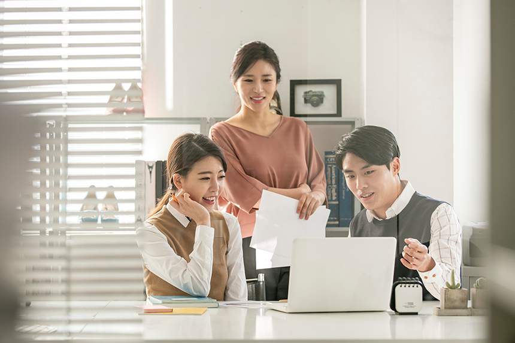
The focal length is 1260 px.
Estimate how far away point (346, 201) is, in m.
4.64
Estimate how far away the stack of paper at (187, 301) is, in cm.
444.6
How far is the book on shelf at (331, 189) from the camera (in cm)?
466.2
